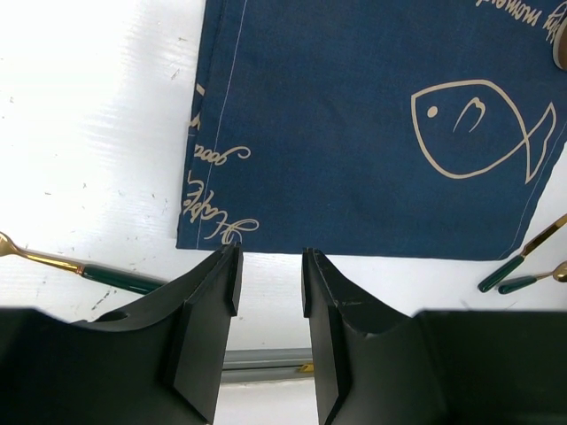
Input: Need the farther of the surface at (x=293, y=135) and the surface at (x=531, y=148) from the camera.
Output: the surface at (x=531, y=148)
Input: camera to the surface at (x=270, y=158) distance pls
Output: 31.2 centimeters
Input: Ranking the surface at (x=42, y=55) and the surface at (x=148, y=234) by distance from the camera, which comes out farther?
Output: the surface at (x=148, y=234)
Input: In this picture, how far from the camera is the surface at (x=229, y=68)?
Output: 26.9 centimeters
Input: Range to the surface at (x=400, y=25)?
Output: 30.5 centimeters
